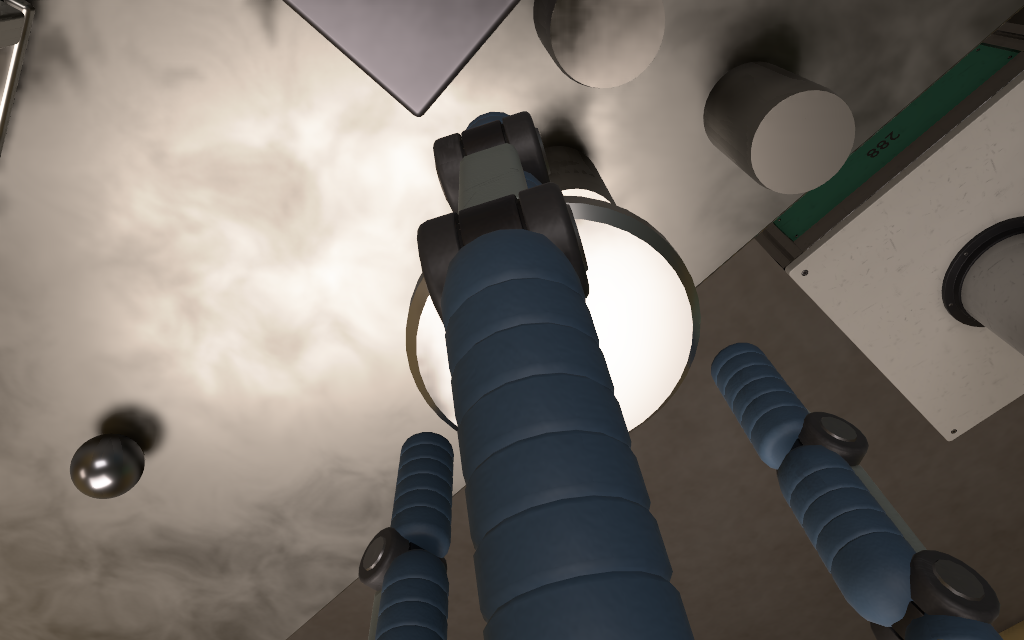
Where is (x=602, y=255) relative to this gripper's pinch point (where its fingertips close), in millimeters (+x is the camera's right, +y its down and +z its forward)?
(10, -24, -11)

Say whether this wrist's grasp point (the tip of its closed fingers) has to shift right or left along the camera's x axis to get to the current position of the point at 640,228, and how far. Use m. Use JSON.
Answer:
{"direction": "right", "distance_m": 0.019}

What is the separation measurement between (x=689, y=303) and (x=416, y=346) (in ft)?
0.237

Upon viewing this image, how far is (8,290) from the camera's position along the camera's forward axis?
0.418 meters

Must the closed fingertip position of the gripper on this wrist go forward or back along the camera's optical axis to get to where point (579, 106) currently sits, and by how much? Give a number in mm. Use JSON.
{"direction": "forward", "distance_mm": 206}

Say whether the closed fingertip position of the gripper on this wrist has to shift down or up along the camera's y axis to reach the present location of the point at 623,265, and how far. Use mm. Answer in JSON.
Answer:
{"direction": "up", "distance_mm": 22}

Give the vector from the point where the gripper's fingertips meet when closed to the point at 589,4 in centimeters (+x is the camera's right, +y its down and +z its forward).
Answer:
(2.1, -14.5, 11.3)

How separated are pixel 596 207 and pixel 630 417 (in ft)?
0.211

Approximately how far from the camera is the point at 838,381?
1576 millimetres

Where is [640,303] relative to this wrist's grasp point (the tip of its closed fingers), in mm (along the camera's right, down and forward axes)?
(21, -12, -3)

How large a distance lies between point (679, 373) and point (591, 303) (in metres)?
0.035

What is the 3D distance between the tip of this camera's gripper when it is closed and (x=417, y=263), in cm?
26.4

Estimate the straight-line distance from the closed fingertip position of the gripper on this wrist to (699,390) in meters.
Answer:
1.463

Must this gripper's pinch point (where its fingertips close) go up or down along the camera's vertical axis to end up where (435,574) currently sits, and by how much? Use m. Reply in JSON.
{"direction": "down", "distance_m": 0.052}

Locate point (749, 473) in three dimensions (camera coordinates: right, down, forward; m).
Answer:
(0.613, 0.396, 1.711)

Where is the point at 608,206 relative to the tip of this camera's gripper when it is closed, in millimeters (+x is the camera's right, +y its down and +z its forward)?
(11, -36, -13)

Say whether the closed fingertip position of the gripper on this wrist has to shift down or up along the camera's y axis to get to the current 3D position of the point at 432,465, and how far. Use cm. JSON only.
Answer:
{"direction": "down", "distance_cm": 3.3}

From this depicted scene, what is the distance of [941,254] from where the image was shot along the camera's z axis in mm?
1052

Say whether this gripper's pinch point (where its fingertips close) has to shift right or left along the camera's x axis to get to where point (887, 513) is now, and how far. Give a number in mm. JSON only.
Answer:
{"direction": "right", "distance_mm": 66}

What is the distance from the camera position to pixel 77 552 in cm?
53.7
